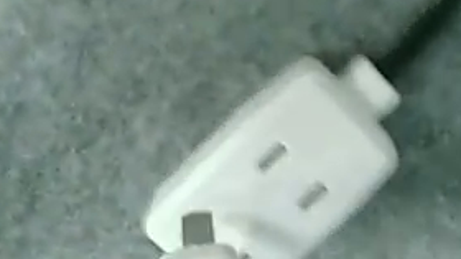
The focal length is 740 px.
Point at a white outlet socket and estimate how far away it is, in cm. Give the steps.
Position in the image: (282, 174)
Edge pixels: (229, 117), (333, 230)
Apparent size = sqrt((333 - 229)^2 + (230 - 117)^2) = 154 px
Real size ≈ 3.3 cm
Depth = focal length * real size / apparent size = 740 * 3.3 / 154 = 15.9 cm
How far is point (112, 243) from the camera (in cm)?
18.0
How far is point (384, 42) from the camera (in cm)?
16.1
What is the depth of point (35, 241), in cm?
17.9
